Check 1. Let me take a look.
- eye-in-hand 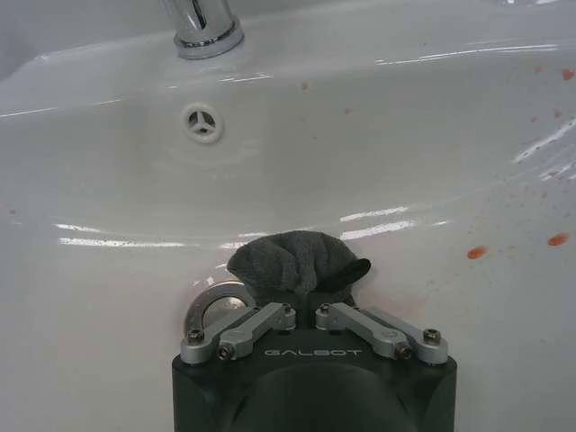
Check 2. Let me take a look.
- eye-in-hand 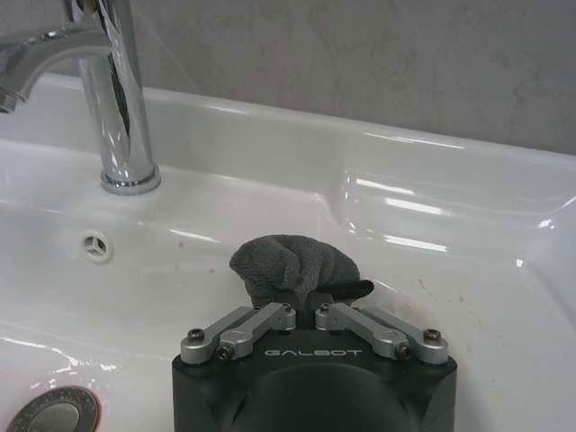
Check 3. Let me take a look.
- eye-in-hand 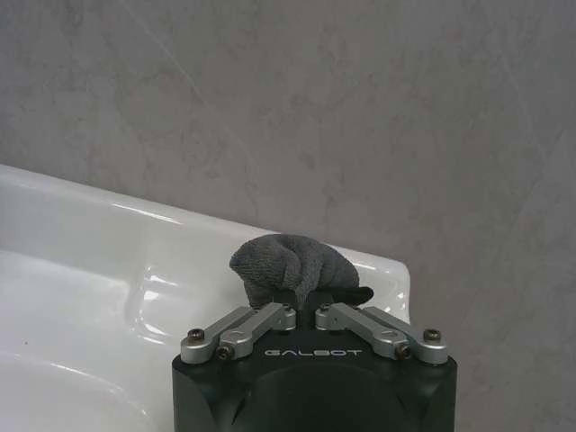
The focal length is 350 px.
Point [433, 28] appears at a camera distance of 24.1 cm.
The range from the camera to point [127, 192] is 30.0 cm.
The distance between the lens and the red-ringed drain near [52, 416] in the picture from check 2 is 27.2 cm.
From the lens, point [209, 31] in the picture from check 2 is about 29.9 cm away.
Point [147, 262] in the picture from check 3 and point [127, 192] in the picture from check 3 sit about 6.5 cm from each other.
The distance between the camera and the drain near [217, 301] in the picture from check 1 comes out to 26.1 cm.
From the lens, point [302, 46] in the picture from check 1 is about 22.2 cm away.
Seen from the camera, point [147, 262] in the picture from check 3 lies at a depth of 28.8 cm.
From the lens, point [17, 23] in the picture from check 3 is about 25.2 cm away.
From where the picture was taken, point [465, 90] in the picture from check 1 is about 20.4 cm away.
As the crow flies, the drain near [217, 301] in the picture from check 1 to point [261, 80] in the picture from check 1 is 15.8 cm.
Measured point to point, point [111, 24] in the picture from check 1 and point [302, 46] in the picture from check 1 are 17.2 cm apart.
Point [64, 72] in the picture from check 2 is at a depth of 33.4 cm.
